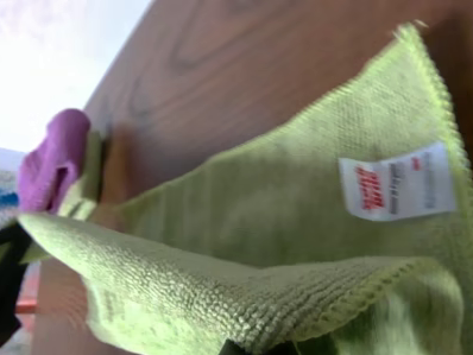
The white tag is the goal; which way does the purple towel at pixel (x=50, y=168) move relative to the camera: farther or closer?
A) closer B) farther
A
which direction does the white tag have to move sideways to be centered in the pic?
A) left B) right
A
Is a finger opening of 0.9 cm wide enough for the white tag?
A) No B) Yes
A
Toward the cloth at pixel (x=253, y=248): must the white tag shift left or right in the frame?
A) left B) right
A
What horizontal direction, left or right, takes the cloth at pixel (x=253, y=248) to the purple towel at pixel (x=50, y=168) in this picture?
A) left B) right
A
